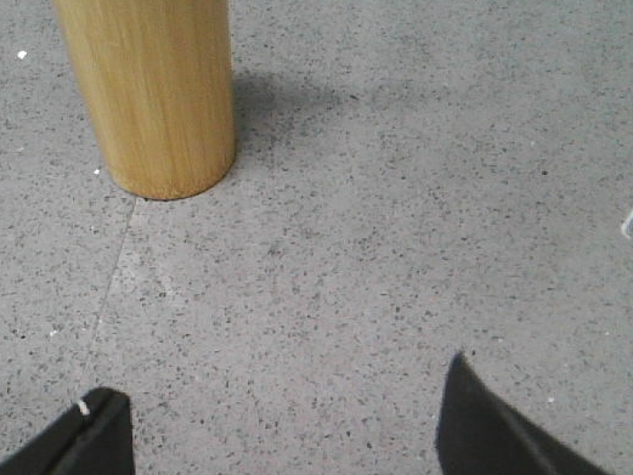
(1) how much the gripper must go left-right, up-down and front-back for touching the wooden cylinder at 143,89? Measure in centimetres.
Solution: left by 6.4, then up by 4.8, then forward by 19.2
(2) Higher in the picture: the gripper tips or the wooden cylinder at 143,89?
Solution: the wooden cylinder at 143,89
